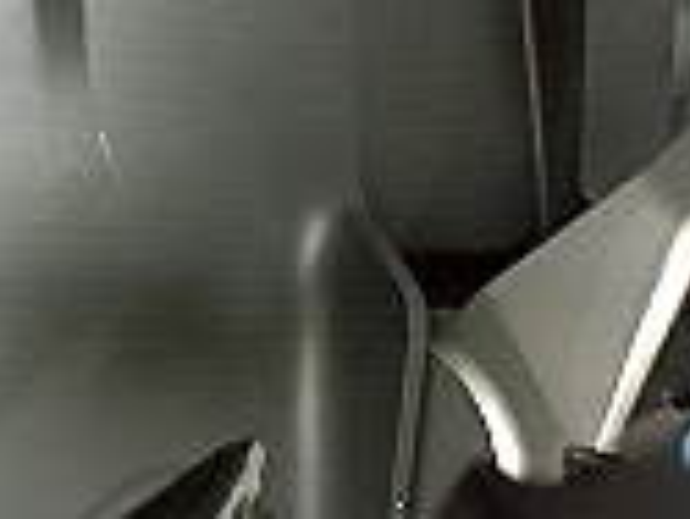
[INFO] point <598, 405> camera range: 18.6 centimeters
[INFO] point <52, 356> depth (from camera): 17.3 centimeters
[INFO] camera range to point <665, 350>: 17.9 centimeters
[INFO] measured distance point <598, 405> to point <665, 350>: 3.0 centimeters
